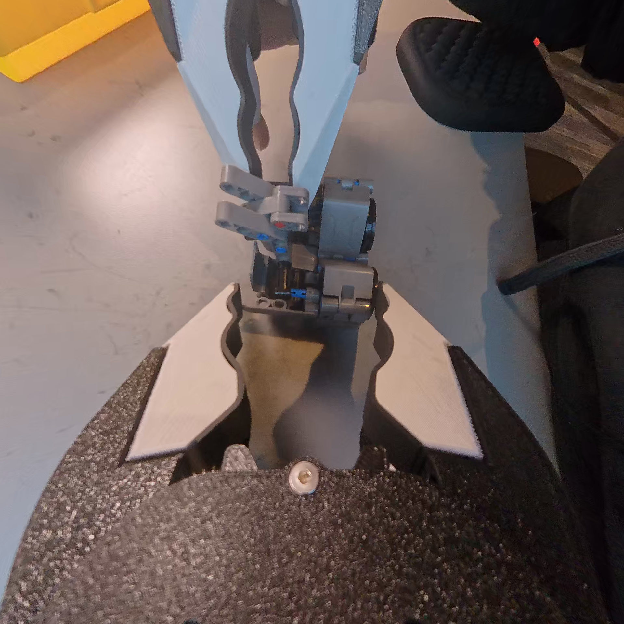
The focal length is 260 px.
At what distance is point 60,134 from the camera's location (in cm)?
16.1

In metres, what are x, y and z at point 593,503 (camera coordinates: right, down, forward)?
(0.168, 0.115, 0.156)

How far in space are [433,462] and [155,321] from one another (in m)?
0.14

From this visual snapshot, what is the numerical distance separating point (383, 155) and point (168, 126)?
16.3 cm

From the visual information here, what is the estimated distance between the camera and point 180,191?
0.553ft

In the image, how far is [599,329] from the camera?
6.36 inches

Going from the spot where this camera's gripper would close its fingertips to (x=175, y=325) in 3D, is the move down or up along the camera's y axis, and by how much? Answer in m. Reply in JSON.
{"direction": "down", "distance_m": 0.022}

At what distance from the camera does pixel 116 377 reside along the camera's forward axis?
0.435 ft

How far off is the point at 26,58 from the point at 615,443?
407mm

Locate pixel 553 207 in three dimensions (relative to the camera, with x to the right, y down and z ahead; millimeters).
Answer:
(218, -94, 236)

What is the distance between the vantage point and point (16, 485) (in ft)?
0.37

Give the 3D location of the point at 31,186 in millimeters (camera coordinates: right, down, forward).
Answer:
(-159, -71, 148)

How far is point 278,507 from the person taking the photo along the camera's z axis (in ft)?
0.16

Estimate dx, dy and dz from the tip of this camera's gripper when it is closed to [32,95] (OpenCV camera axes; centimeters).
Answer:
(-17.4, -12.1, 1.0)

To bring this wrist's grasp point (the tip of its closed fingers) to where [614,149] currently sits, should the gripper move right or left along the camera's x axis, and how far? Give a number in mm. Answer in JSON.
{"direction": "right", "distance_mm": 216}

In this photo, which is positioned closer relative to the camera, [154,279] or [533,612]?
[533,612]

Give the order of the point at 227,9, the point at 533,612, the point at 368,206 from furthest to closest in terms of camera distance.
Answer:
the point at 368,206
the point at 227,9
the point at 533,612

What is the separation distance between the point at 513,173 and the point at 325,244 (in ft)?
0.79

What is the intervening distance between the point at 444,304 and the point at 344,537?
17.8 cm

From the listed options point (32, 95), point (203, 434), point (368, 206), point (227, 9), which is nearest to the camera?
point (203, 434)

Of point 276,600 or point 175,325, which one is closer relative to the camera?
point 276,600

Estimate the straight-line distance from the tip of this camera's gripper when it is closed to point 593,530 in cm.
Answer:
22.1

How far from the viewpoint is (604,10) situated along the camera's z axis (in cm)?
20.9

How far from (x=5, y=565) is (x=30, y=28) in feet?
0.84

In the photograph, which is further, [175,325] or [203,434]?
[175,325]

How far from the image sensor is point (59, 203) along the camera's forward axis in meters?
0.15

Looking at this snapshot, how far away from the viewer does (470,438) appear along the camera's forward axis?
6.3 centimetres
